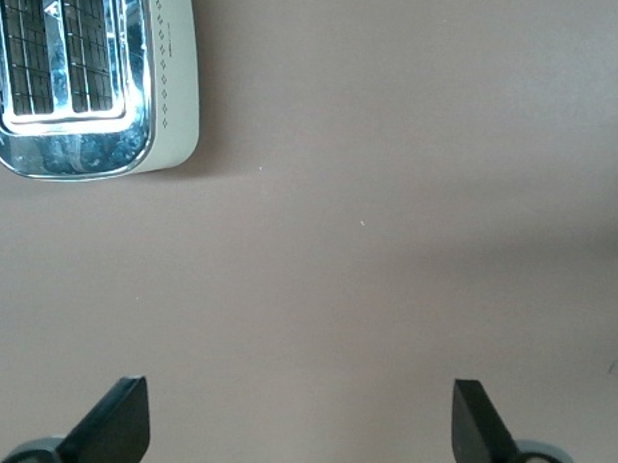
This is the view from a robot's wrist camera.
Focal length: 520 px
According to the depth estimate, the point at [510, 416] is 66.1 cm from the camera.
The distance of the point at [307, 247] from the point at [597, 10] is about 43.8 cm.
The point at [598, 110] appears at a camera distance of 59.0 cm.
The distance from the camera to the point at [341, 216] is 62.8 cm.
